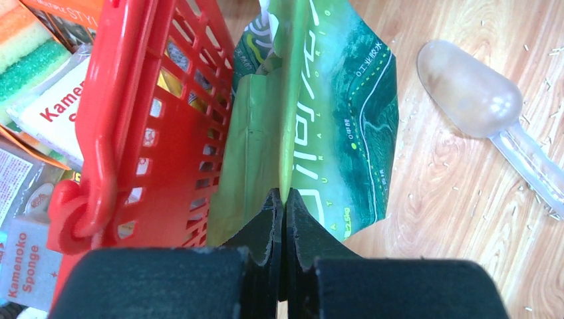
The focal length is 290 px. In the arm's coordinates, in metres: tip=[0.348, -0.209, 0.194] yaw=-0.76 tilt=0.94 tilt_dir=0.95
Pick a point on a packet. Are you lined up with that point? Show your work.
Packet: pixel (312, 135)
Spot straight below the gripper: (314, 184)
Error right in the picture ~ 0.011 m
Error up in the picture ~ 0.034 m
Picture right, in the arm's axes = (cos(yaw), sin(yaw)) = (cos(-0.76), sin(-0.76)) = (0.725, -0.689)
Picture up, in the arm's axes = (-sin(yaw), cos(yaw)) = (0.689, 0.725)
Move = error right * picture right + error up * picture up = 0.011 * (0.725, -0.689) + 0.034 * (0.689, 0.725) = (0.031, 0.017) m
New position = tip + move = (0.348, -0.209) + (0.031, 0.017) = (0.379, -0.192) m
Length of the move = sqrt(0.031**2 + 0.017**2) = 0.035 m
Lined up (within 0.02 m)? 0.035 >= 0.02, so no
